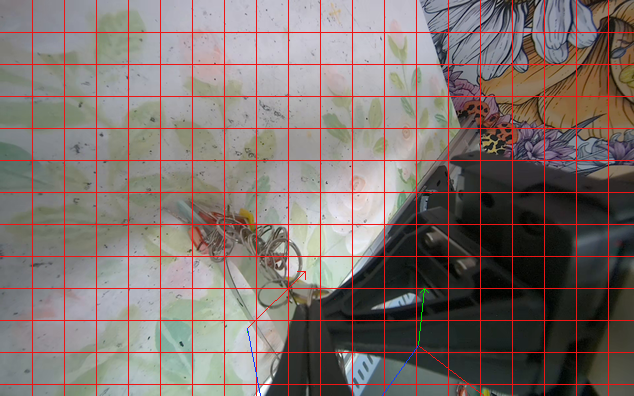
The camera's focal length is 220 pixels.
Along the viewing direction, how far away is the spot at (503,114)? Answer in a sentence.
The depth is 509mm.

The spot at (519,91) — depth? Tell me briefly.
Maybe 469mm.

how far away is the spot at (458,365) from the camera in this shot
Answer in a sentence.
It's 84mm away.

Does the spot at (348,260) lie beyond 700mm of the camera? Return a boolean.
false

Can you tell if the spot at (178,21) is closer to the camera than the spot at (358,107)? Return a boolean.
true

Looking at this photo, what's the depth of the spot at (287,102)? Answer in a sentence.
The spot at (287,102) sits about 259mm away.

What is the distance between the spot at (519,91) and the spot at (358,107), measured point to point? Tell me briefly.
Approximately 410mm.

